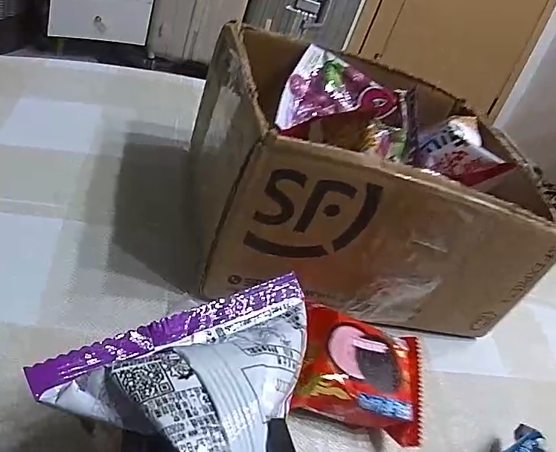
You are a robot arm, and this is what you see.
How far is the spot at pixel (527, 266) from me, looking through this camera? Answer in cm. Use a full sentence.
The distance between the lens and the spot at pixel (527, 266) is 26.4 cm.
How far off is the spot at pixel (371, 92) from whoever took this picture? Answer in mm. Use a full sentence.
The estimated depth of the spot at pixel (371, 92) from the camera is 330 mm.
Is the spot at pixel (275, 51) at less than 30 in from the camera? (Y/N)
Y.
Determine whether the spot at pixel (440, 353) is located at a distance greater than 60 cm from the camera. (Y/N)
N.
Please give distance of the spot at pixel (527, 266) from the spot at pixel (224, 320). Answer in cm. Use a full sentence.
As the crow flies, the spot at pixel (527, 266) to the spot at pixel (224, 320) is 23.2 cm.
